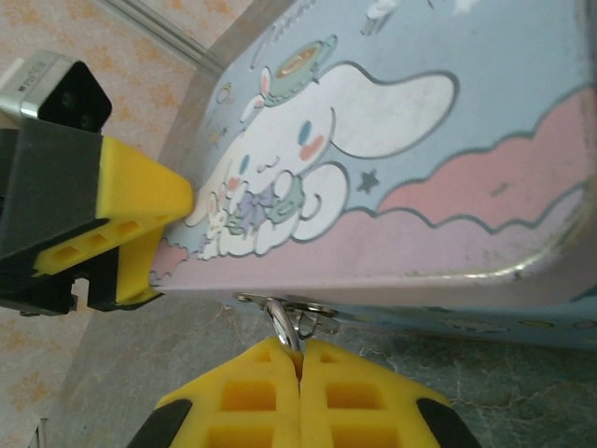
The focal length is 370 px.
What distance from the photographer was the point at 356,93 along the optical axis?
92mm

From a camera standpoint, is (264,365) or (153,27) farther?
(153,27)

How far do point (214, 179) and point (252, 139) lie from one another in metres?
0.028

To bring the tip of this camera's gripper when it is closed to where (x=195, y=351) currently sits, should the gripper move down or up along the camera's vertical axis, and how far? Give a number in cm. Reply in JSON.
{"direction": "down", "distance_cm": 6.1}

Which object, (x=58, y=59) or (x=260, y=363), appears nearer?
(x=260, y=363)

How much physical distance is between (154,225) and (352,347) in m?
0.099

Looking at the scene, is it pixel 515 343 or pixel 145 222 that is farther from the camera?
pixel 145 222

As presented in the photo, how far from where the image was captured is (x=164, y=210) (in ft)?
0.480

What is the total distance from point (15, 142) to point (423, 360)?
176 mm

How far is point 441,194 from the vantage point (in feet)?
0.196

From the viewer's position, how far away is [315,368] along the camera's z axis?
0.245 feet

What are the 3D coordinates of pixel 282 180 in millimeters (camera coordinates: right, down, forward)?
(-6, -12, 105)

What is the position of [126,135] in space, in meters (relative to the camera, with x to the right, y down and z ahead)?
(-0.336, -0.163, 0.692)

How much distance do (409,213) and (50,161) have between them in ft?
0.439

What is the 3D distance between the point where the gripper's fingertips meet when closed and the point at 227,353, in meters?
0.157

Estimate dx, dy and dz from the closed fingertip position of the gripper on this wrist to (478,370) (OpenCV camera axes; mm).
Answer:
(56, 13, 23)

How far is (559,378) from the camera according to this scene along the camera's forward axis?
0.099m

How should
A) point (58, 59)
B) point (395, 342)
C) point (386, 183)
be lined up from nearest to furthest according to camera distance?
1. point (386, 183)
2. point (395, 342)
3. point (58, 59)

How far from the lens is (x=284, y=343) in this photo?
0.281 feet

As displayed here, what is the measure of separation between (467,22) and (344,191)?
4.1cm

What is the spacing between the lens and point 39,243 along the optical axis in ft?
0.403

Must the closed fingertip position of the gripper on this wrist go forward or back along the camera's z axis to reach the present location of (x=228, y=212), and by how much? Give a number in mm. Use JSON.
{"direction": "forward", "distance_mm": 34}

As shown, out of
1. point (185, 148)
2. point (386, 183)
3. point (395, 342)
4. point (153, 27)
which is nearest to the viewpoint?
point (386, 183)

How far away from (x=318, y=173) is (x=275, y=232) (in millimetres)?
19

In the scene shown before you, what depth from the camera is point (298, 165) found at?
0.101m

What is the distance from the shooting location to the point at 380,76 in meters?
0.087

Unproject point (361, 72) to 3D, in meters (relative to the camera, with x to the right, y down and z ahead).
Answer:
(0.015, -0.038, 0.094)
